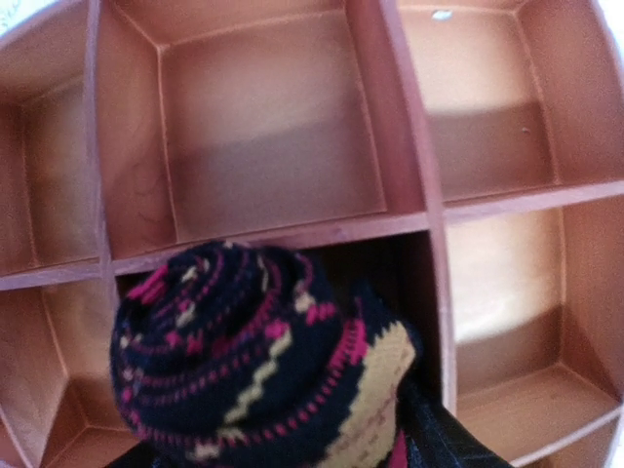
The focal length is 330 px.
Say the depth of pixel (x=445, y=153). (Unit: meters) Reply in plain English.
It's about 0.121m away.
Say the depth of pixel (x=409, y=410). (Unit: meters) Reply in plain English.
It's about 0.080m away.
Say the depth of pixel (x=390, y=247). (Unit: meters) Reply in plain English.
It's about 0.121m away.
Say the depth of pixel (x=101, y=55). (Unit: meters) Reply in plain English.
It's about 0.077m away.
